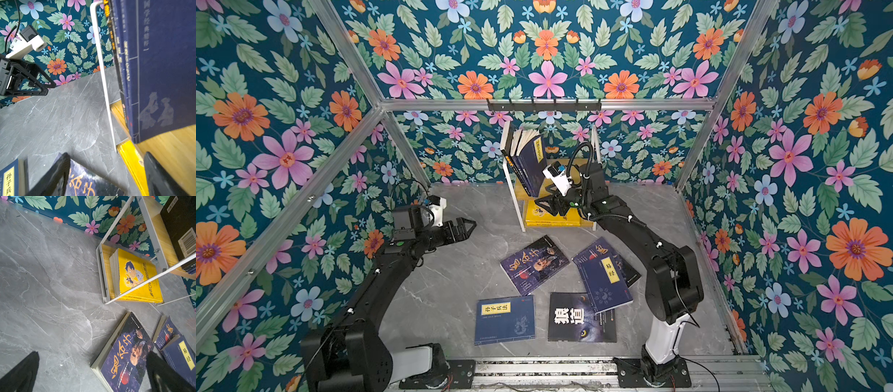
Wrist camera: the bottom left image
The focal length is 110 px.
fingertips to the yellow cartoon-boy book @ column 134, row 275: 33.1 cm
